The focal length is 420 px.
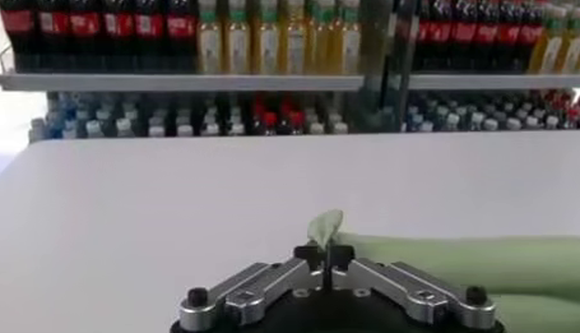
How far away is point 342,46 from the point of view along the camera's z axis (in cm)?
109.3

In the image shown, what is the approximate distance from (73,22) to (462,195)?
36.10 inches

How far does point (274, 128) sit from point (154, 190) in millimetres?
729

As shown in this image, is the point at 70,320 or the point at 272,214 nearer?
the point at 70,320

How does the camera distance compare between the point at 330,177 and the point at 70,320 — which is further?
the point at 330,177

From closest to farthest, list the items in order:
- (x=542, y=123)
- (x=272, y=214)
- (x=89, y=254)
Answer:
(x=89, y=254) → (x=272, y=214) → (x=542, y=123)

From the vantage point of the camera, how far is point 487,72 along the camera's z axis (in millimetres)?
1204

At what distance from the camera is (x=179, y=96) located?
4.184 ft

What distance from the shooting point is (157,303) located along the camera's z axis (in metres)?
0.319

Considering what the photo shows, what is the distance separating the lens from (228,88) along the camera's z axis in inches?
42.15

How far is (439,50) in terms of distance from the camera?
3.793 feet

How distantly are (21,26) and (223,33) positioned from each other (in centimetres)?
45.5

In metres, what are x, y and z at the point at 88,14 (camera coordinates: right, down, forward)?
(-0.462, -0.348, 0.953)

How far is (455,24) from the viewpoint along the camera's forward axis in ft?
3.708

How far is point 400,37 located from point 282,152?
0.611m

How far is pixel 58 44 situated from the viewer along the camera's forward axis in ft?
3.204

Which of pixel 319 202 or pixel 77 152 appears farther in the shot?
pixel 77 152

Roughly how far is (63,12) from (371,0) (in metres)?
0.731

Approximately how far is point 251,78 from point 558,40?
0.905m

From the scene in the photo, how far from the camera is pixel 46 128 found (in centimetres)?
110.1

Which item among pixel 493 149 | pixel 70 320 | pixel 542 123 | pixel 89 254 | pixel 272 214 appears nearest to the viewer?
pixel 70 320

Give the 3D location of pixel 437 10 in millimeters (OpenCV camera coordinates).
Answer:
(398, -417, 1104)

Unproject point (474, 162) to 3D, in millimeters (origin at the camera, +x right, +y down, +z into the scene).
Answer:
(243, -5, 548)
